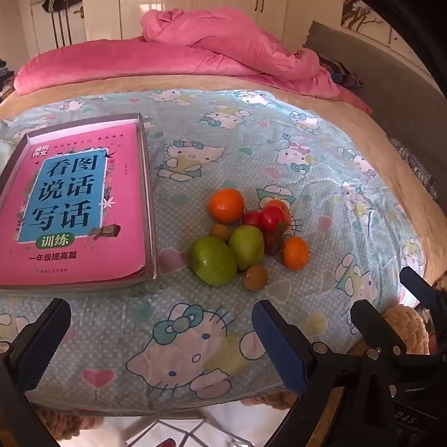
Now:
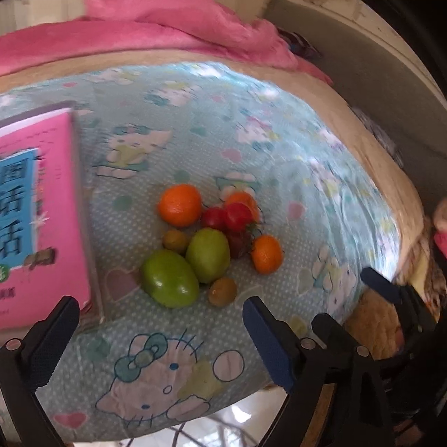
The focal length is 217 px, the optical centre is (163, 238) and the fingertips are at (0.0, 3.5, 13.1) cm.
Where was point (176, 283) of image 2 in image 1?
[217, 264]
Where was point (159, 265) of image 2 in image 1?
[205, 247]
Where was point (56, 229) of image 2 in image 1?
[120, 212]
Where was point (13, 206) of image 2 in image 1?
[83, 190]
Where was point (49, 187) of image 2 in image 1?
[116, 179]
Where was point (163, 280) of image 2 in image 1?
[207, 258]
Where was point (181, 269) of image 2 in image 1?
[223, 253]
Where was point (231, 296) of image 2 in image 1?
[263, 284]
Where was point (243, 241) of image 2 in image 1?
[276, 238]
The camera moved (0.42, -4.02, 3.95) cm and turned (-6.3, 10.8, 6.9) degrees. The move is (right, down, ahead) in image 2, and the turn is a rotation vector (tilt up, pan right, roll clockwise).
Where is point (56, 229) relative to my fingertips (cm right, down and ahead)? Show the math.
Match in image 1: (120, 212)
Lens distortion: significant, but it mostly cancels in the depth
With the camera's turn undone = (120, 212) rotated by (6.3, -10.8, -6.9) degrees = (69, 193)
Disparity in y = 193 - 229 = -36 px
Pixels from centre = 193 - 238 = -45 px
Depth = (focal length · move down - pixels from centre · move ahead) / disparity = (217 · (-4.02) - (-45) · 3.95) / (-36) = (-872.34 - (-177.75)) / (-36) = -694.59 / (-36) = 19.3 cm
Right of the camera ≈ -10.4 cm
Down from the camera ≈ -0.9 cm
From the fingertips = (right, down, depth) - fingertips = (-10.4, -0.9, 19.3) - (0.0, 3.5, 13.1) = (-10.4, -4.4, 6.2) cm
If I closed now, would that point be between the fingertips? no
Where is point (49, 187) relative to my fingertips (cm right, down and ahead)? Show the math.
Match in image 1: (116, 179)
Lens distortion: too large to triangulate
Depth ≈ 21.1 cm
Right of the camera ≈ -12.6 cm
Down from the camera ≈ -5.6 cm
From the fingertips = (right, down, depth) - fingertips = (-12.6, -5.6, 21.1) - (0.0, 3.5, 13.1) = (-12.6, -9.1, 8.0) cm
If I closed now, would that point be between the fingertips? no
